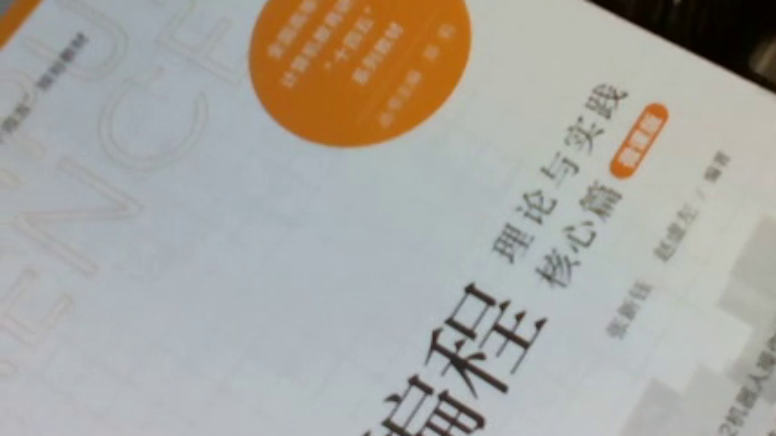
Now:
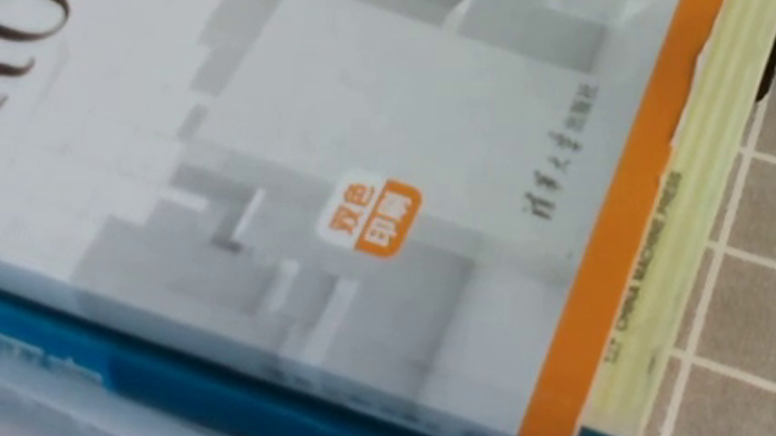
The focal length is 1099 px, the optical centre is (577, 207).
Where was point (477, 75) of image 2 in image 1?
out of view
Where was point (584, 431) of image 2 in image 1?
out of view
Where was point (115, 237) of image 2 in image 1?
out of view
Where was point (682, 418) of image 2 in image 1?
out of view
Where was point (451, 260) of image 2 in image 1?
out of view
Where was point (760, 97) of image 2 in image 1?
out of view
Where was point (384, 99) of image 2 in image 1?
out of view
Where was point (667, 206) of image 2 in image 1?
out of view
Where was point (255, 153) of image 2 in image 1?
out of view
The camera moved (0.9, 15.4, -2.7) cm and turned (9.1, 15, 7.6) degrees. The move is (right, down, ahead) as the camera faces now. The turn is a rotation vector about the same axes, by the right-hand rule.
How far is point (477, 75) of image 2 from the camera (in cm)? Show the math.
Same point in image 1: out of view, so can't triangulate
Depth ≈ 19.9 cm
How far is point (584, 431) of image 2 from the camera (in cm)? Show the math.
Same point in image 1: out of view, so can't triangulate
Depth ≈ 18.3 cm
